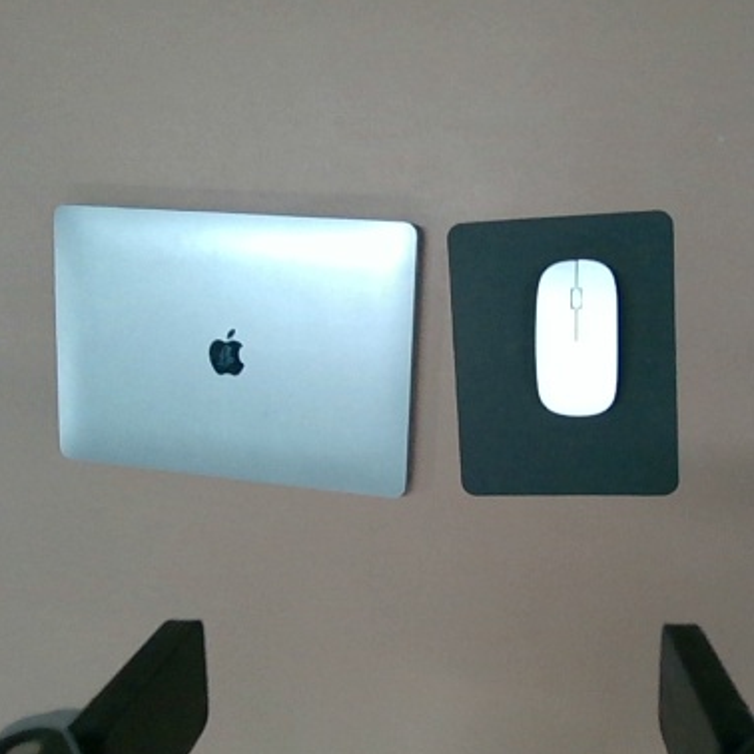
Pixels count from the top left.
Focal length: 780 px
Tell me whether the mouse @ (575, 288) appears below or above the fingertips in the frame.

Above.

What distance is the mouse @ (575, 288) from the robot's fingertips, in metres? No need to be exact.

About 0.42 m.

